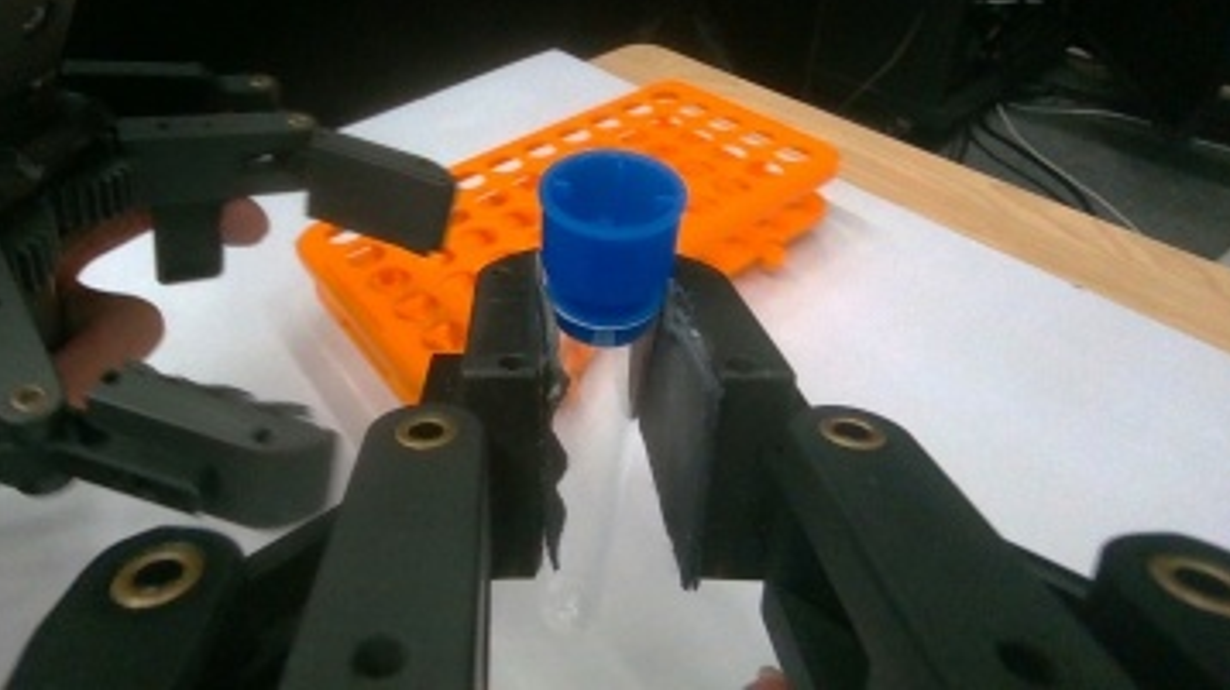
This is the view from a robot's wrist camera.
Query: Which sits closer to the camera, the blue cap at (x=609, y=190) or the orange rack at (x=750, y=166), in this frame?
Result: The blue cap
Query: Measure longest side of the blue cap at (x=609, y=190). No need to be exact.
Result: 2 cm
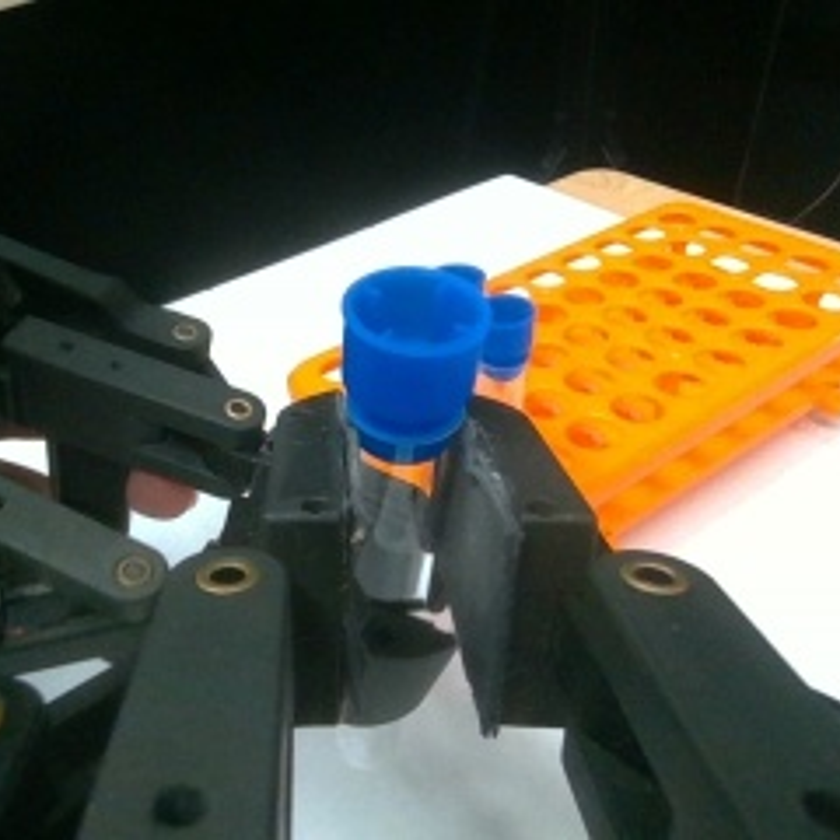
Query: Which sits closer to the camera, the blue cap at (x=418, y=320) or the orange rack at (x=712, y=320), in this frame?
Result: The blue cap
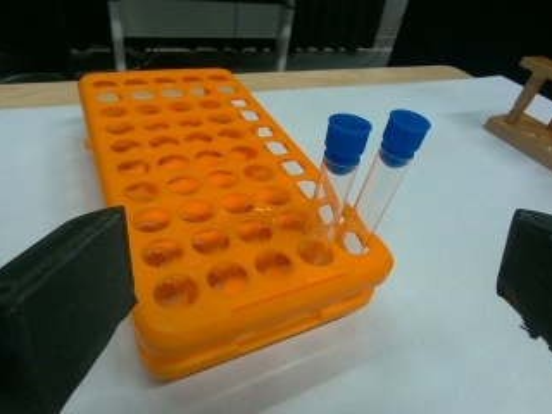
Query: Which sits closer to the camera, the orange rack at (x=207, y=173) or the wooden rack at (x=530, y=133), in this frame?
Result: The orange rack
